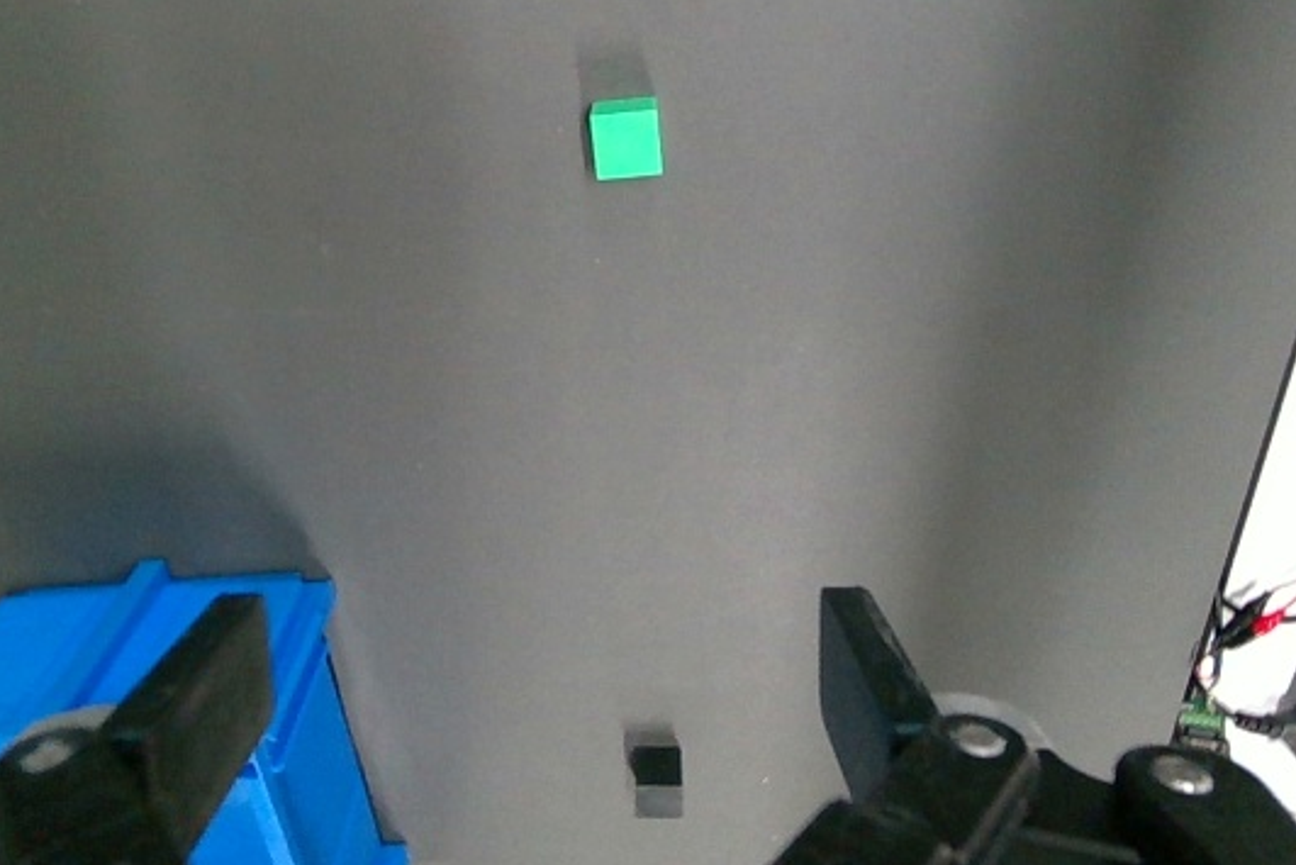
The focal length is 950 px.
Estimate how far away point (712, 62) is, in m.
0.511
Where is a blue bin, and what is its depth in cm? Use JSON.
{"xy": [49, 651], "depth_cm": 59.2}
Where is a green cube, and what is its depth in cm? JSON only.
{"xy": [624, 125], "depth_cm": 49.4}
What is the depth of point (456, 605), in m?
0.667
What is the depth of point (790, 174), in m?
0.534
